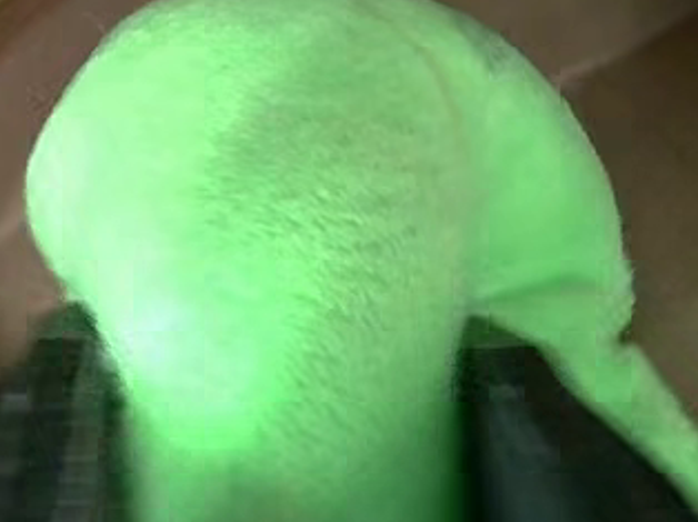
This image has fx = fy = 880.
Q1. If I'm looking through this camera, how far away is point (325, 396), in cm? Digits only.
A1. 7.7

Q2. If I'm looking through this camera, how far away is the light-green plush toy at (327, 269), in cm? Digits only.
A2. 7.6

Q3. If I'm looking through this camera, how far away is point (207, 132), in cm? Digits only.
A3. 7.8

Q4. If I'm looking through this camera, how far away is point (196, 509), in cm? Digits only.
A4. 7.9

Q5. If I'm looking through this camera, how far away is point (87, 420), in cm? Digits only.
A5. 7.4

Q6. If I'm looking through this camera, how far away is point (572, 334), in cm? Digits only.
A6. 10.8

